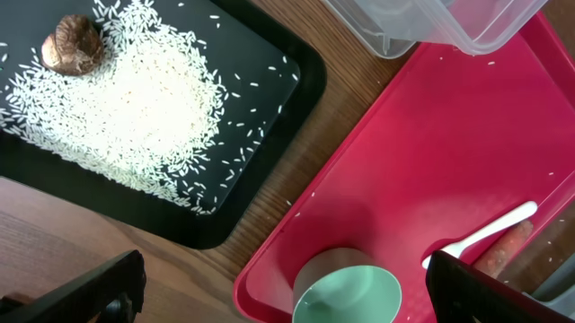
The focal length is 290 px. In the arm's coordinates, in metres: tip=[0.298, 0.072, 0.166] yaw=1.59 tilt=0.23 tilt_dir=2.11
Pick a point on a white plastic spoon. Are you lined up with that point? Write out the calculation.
White plastic spoon: pixel (526, 210)
Where the gripper would land: (248, 134)
Offset right in the image ≈ 0.337 m
Offset up in the image ≈ -0.107 m
Image right, in the arm's axes = (cos(yaw), sin(yaw)) = (cos(1.59), sin(1.59)) = (-0.019, 1.000)
Image up, in the arm's axes = (-sin(yaw), cos(yaw)) = (-1.000, -0.019)
Move = offset right × image right + offset up × image up = 0.337 × (-0.019, 1.000) + (-0.107) × (-1.000, -0.019) = (0.101, 0.339) m
Target = tip + move = (0.298, 0.072) + (0.101, 0.339) = (0.399, 0.411) m
Length of the move = √(0.101² + 0.339²) = 0.354 m
Lined up (within 0.02 m)? 0.354 ≥ 0.02, so no
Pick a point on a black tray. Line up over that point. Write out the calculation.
Black tray: pixel (30, 165)
Where the gripper would land: (248, 134)
Offset right in the image ≈ -0.165 m
Offset up in the image ≈ -0.014 m
Image right, in the arm's axes = (cos(yaw), sin(yaw)) = (cos(1.59), sin(1.59)) = (-0.019, 1.000)
Image up, in the arm's axes = (-sin(yaw), cos(yaw)) = (-1.000, -0.019)
Move = offset right × image right + offset up × image up = -0.165 × (-0.019, 1.000) + (-0.014) × (-1.000, -0.019) = (0.017, -0.165) m
Target = tip + move = (0.298, 0.072) + (0.017, -0.165) = (0.315, -0.093) m
Length of the move = √(0.017² + (-0.165)²) = 0.166 m
Lined up to begin with (within 0.02 m)? 0.166 ≥ 0.02, so no
